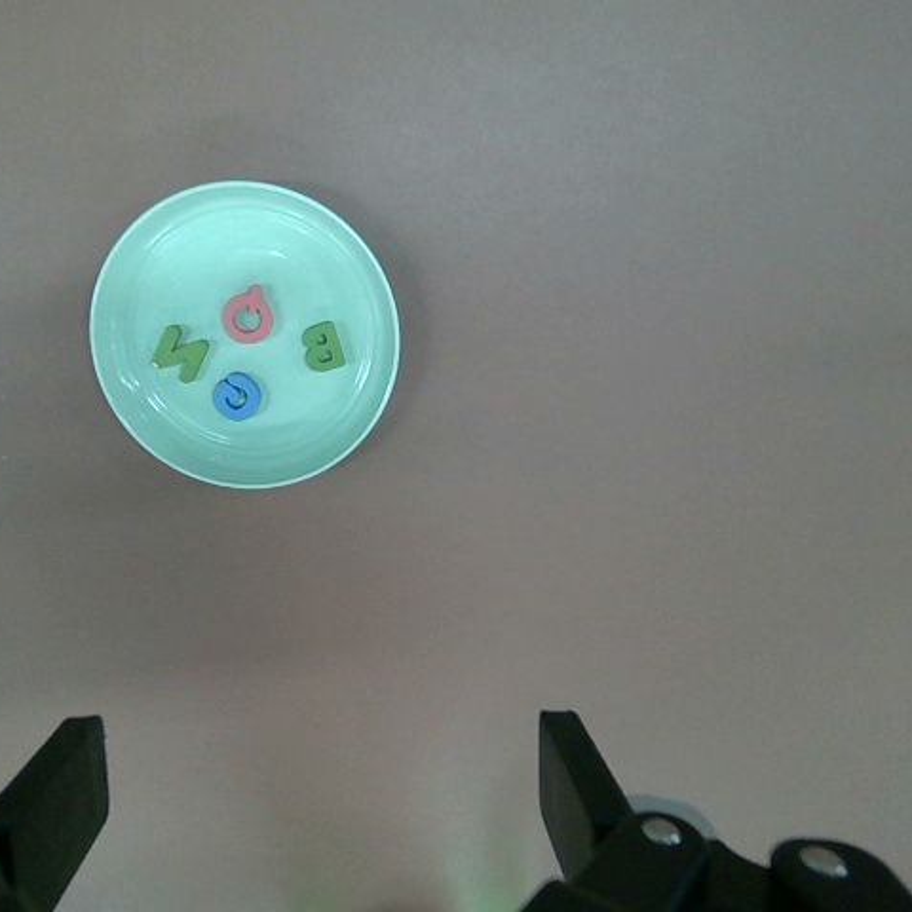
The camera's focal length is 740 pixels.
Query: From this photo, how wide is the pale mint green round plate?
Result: about 195 millimetres
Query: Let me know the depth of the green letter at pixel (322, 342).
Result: about 487 millimetres
